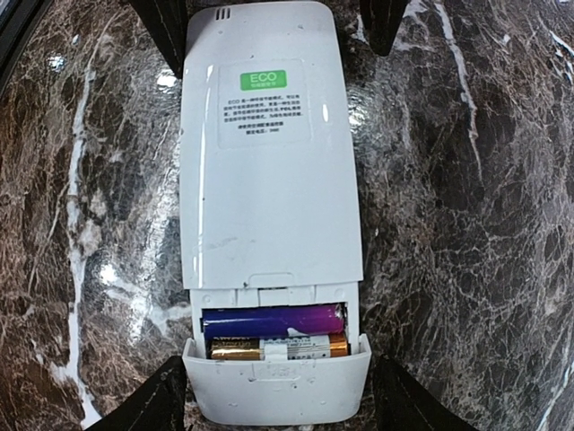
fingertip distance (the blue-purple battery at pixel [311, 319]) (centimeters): 2.4
